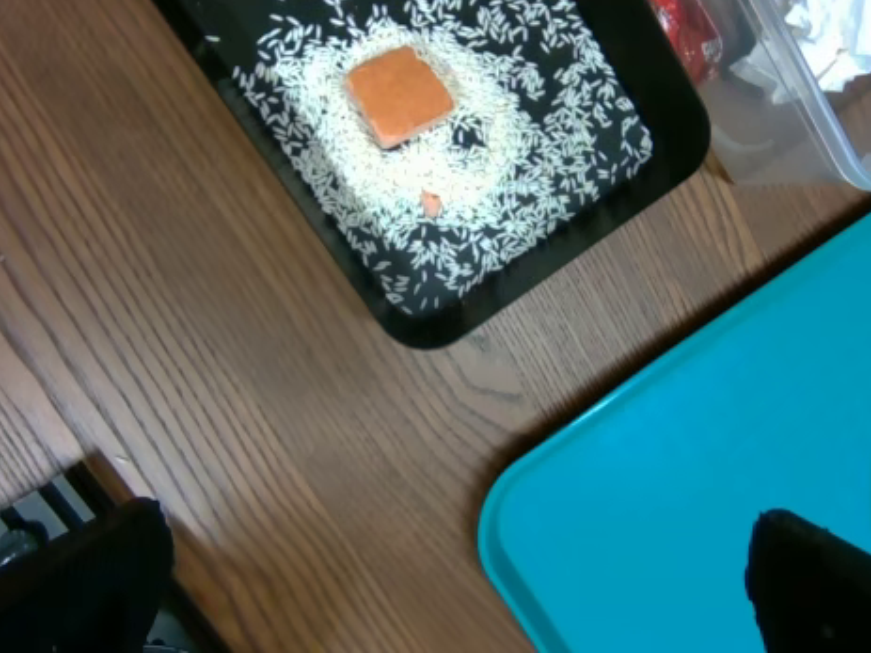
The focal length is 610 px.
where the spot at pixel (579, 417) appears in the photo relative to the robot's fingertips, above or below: above
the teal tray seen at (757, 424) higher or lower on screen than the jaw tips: higher
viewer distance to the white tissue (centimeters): 29.5
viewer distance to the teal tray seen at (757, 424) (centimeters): 35.9
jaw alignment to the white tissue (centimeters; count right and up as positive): [19.2, 7.5]
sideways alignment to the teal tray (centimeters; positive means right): 17.5
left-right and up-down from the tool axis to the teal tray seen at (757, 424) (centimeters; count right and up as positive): [17.5, -14.3]
